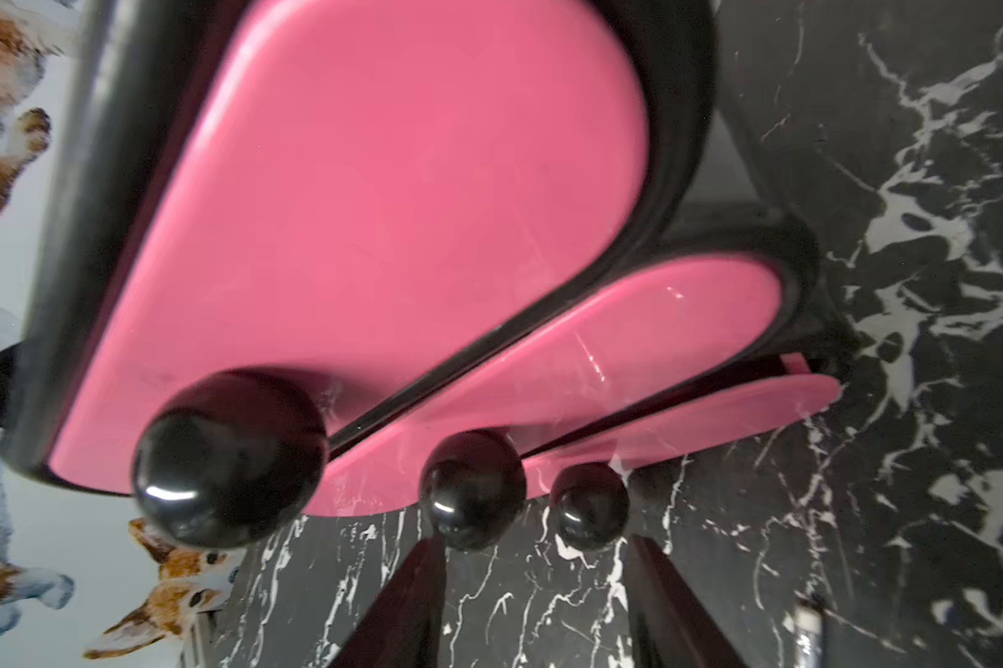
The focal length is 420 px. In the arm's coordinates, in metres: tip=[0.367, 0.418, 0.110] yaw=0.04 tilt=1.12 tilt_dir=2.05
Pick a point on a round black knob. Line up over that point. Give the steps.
Round black knob: pixel (229, 462)
Where the gripper would land: (702, 560)
Gap right in the picture ~ -0.013 m
Gap up in the picture ~ 0.013 m
Picture right, in the arm's axes = (cos(yaw), sin(yaw)) = (cos(0.04), sin(0.04)) = (0.999, 0.040)
Picture up, in the arm's axes = (-sin(yaw), cos(yaw)) = (-0.040, 0.999)
Move = gap right * picture right + gap up * picture up = -0.013 * (0.999, 0.040) + 0.013 * (-0.040, 0.999) = (-0.014, 0.012) m
New position = tip + move = (0.367, 0.418) + (-0.014, 0.012) = (0.353, 0.430) m
Distance to move = sqrt((-0.014)**2 + 0.012**2) = 0.018 m
Lined up before the move (within 0.02 m)? 0.018 < 0.02, so yes
